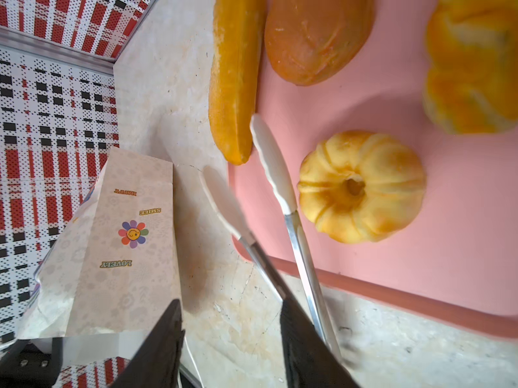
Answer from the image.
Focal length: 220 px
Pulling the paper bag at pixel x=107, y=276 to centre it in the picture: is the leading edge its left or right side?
Right

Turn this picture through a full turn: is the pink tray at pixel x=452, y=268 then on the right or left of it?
Right

